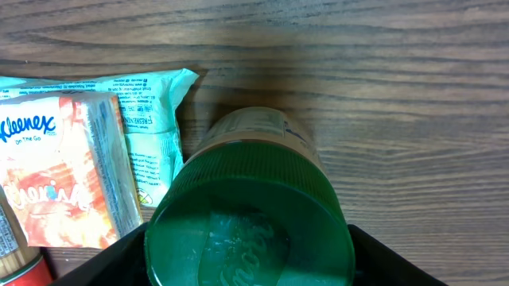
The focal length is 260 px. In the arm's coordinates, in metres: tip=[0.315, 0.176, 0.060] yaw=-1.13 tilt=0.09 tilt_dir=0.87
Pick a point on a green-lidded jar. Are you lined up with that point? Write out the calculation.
Green-lidded jar: at (248, 229)
Going straight down, the gripper lands at: (251, 236)
Offset right in the image ≈ 0.000 m
Offset up in the image ≈ 0.016 m
Image right, in the arm's axes = (cos(yaw), sin(yaw)) = (cos(-1.13), sin(-1.13)) = (0.427, -0.904)
Image up, in the arm's axes = (-sin(yaw), cos(yaw)) = (0.904, 0.427)
Move = offset right · image right + offset up · image up = 0.000 · (0.427, -0.904) + 0.016 · (0.904, 0.427) = (0.014, 0.007) m
New position = tip + move = (0.315, 0.176) + (0.014, 0.007) = (0.329, 0.183) m
Distance to move = √(0.014² + 0.007²) = 0.016 m
Lined up (within 0.02 m)? 0.016 < 0.02, so yes
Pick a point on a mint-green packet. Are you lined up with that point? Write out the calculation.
Mint-green packet: at (151, 92)
Going straight down, the gripper lands at: (251, 236)
Offset right in the image ≈ -0.051 m
Offset up in the image ≈ 0.045 m
Image right, in the arm's axes = (cos(yaw), sin(yaw)) = (cos(-1.13), sin(-1.13)) = (0.427, -0.904)
Image up, in the arm's axes = (-sin(yaw), cos(yaw)) = (0.904, 0.427)
Move = offset right · image right + offset up · image up = -0.051 · (0.427, -0.904) + 0.045 · (0.904, 0.427) = (0.019, 0.065) m
New position = tip + move = (0.315, 0.176) + (0.019, 0.065) = (0.334, 0.241) m
Distance to move = √(0.019² + 0.065²) = 0.068 m
Lined up (within 0.02 m)? 0.068 ≥ 0.02, so no
